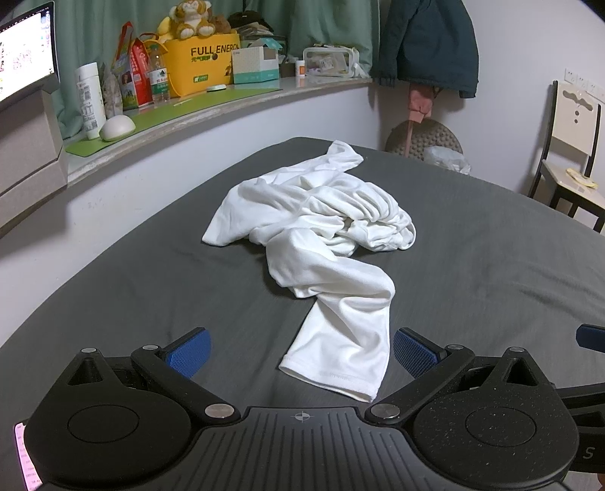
### Find the real distance, not the image one, between the dark grey bed @ 491,272 and the spot at 375,207.
21.0 centimetres or so.

### How much more remote from the camera is the dark jacket @ 427,41 than the spot at 422,169?
Just about 27.3 centimetres.

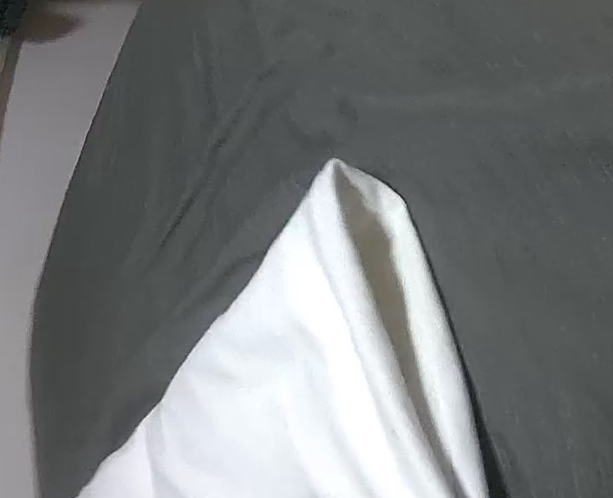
### Find the real distance, not the image one, between the spot at 153,105 and the spot at 482,137.
27.3 centimetres or so.

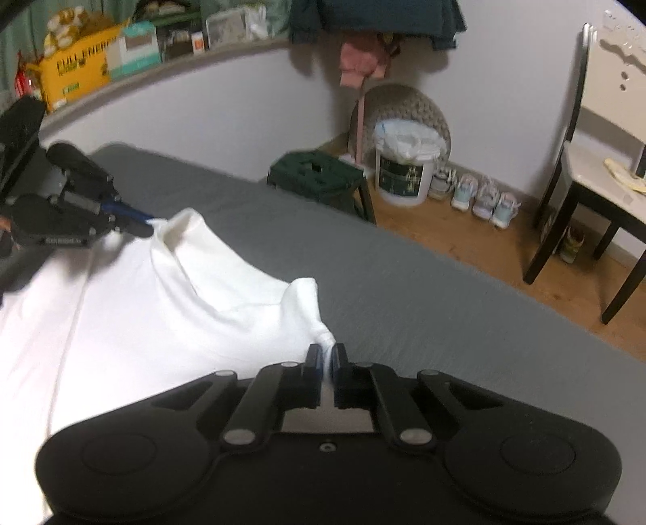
### Find the real distance, not the image one, between the spot at 426,214 and the grey bed sheet @ 424,291.
94.9 centimetres or so.

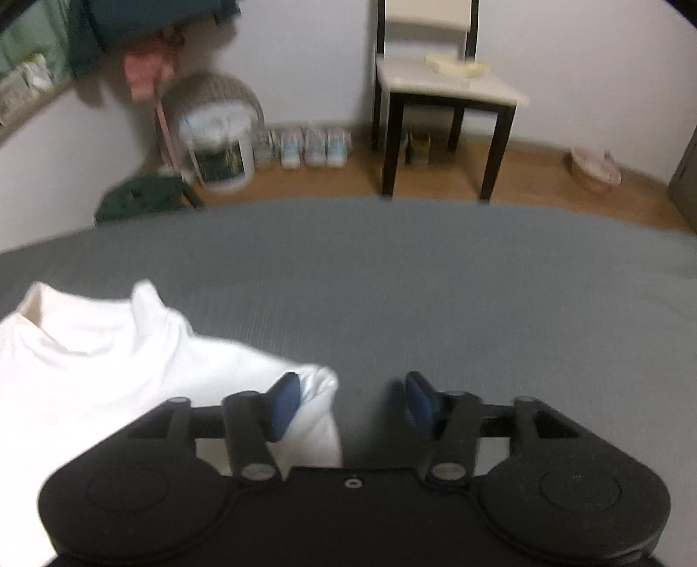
### Find the real distance, not the image one, between the spot at 428,328 and the spot at 421,138.
114.7 centimetres or so.

